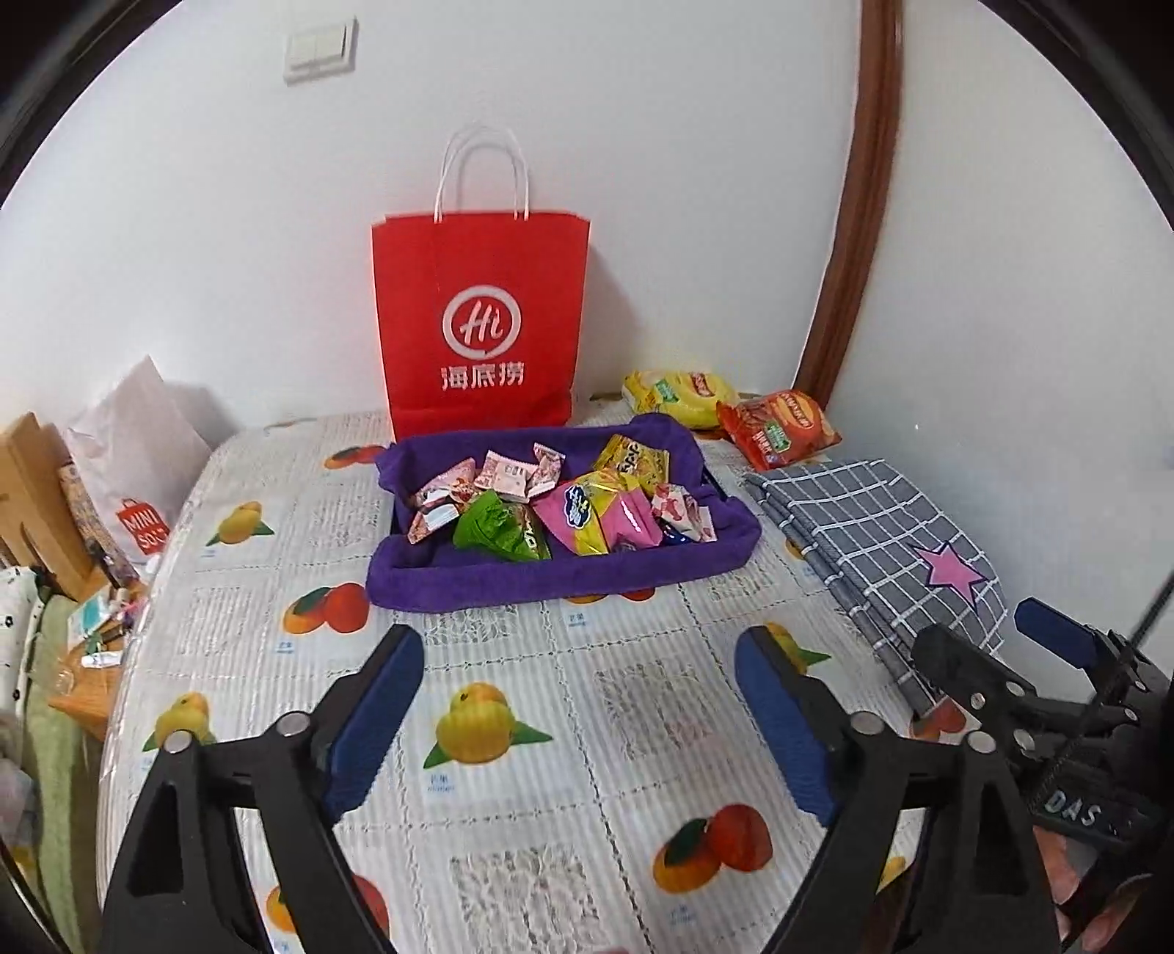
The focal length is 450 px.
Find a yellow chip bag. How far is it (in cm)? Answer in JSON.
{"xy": [687, 395], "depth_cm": 60.5}
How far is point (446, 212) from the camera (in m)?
0.450
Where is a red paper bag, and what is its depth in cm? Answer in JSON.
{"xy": [478, 296], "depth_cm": 43.0}
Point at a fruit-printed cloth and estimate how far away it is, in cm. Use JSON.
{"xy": [580, 783], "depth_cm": 25.1}
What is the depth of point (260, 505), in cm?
41.5
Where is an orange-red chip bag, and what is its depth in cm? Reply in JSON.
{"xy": [780, 428], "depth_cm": 55.6}
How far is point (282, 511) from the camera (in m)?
0.414
